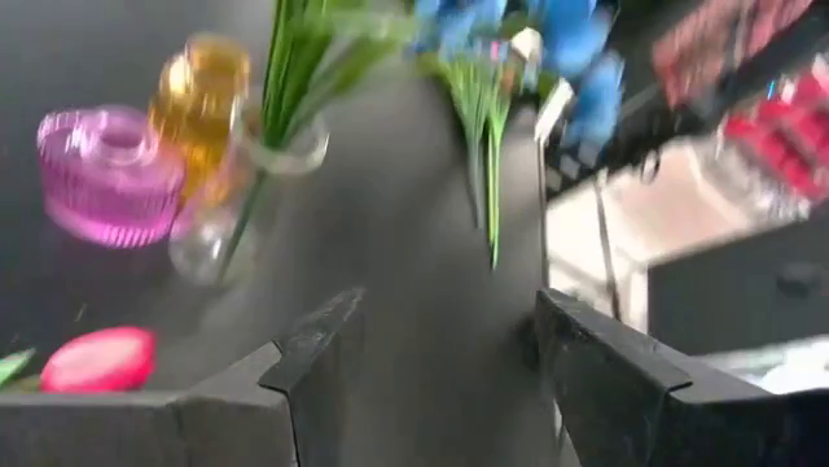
- displacement to the pink vase near (x=105, y=175), fingertip origin, gripper axes
Use meters. Round it. Use signs: + is right and up and forward.
= -0.18, 0.01, 0.12
